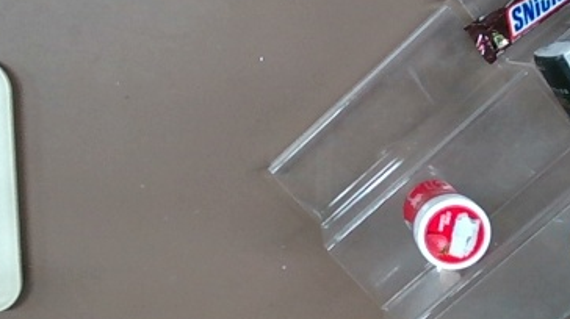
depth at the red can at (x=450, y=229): 411 mm
